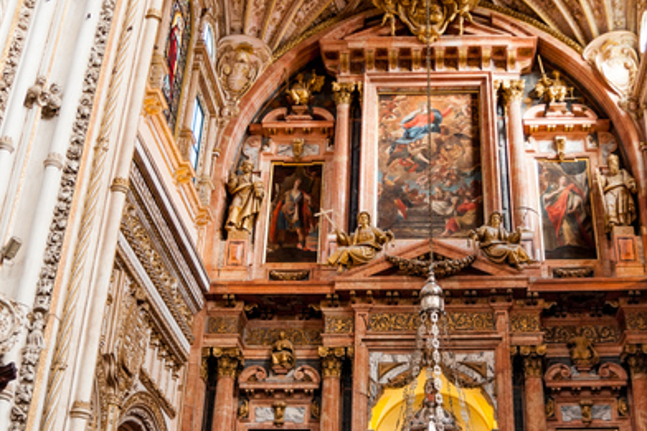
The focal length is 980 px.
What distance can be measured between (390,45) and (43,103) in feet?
36.0

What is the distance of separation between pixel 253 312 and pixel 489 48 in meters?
7.52

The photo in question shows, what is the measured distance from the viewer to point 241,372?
1833 centimetres

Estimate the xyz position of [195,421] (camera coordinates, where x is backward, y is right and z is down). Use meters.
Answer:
(-17.50, -2.21, 3.61)

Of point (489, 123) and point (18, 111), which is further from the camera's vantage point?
point (489, 123)

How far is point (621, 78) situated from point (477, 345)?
21.7ft

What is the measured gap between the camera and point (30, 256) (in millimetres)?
10320

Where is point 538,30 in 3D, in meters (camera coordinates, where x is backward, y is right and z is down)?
(-21.21, 4.73, -4.07)

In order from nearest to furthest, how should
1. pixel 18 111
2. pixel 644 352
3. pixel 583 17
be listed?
pixel 18 111 → pixel 644 352 → pixel 583 17

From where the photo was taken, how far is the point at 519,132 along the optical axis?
2008cm

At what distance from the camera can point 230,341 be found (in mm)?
18279

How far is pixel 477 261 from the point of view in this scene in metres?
18.2

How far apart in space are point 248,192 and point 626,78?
815cm

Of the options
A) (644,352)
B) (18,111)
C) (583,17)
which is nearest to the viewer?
(18,111)

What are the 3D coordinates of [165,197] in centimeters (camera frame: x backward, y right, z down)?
(-1541, -239, -28)

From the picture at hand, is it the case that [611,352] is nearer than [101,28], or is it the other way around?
[101,28]

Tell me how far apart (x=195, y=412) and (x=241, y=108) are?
6.52 meters

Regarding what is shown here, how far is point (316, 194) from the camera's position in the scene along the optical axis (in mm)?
20409

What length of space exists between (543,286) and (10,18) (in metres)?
10.6

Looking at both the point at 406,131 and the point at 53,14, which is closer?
the point at 53,14

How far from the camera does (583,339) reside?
58.1 feet

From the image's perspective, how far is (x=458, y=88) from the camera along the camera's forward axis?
68.9 feet

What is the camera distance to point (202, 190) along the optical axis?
1904 centimetres
